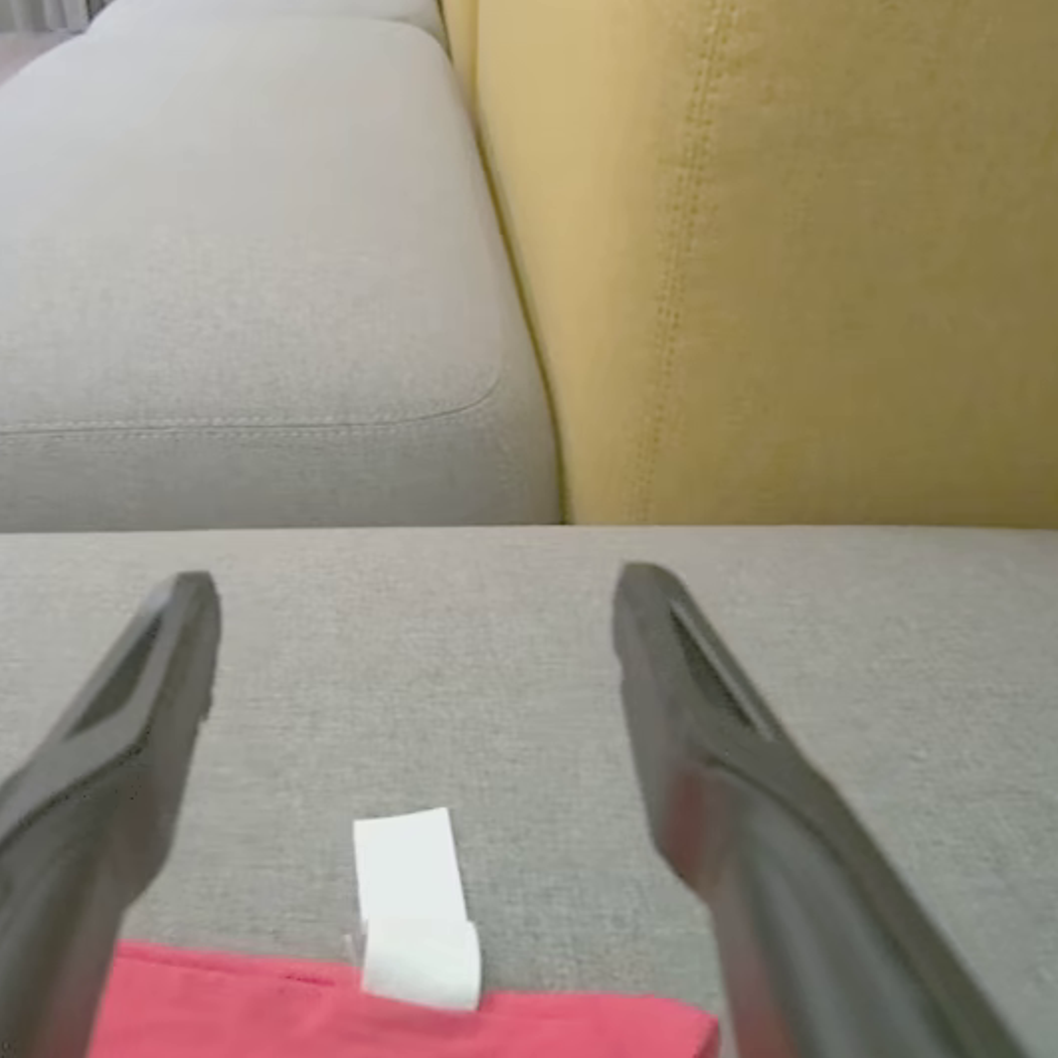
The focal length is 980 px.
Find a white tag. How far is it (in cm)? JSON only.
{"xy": [416, 929], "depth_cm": 22.6}
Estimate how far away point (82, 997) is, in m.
0.071
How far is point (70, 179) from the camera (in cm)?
73.9
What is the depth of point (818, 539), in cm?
39.8
